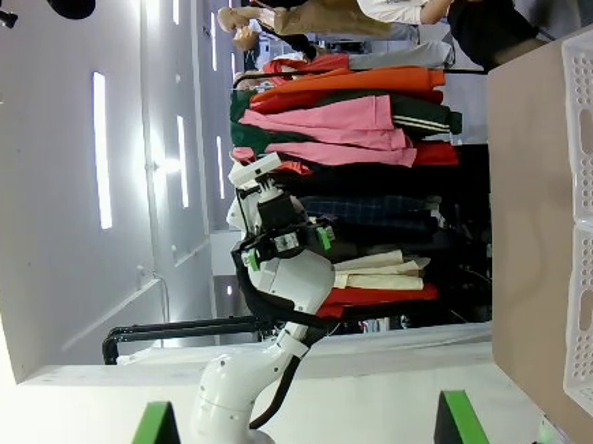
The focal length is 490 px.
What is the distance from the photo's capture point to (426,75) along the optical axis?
182.4 centimetres

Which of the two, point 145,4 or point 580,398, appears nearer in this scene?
point 580,398

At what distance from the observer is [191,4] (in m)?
5.872

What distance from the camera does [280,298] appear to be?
2.339 ft

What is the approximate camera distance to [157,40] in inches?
182.14

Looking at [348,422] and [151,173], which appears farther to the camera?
[151,173]

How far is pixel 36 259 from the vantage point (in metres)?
2.211

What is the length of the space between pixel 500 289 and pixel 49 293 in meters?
2.217

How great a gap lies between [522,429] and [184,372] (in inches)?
58.17

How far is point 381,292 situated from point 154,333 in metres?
1.077

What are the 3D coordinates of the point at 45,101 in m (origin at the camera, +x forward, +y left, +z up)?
(2.379, 1.342, 0.671)

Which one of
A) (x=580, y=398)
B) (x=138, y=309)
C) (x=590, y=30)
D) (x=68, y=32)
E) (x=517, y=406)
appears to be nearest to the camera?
(x=590, y=30)

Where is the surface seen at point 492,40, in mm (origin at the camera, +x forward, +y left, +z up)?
(1644, -714, 682)

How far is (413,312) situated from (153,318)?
8.533ft

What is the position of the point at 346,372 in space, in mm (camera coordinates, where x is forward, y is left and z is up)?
(1883, -199, -593)

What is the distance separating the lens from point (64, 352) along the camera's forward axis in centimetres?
240.9

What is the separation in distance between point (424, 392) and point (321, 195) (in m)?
0.896

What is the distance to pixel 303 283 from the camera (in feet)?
2.316

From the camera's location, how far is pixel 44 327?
87.58 inches

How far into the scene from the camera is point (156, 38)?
4568mm

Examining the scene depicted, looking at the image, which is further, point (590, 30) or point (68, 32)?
point (68, 32)

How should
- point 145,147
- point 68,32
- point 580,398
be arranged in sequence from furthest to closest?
point 145,147
point 68,32
point 580,398

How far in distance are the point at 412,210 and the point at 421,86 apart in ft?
1.584
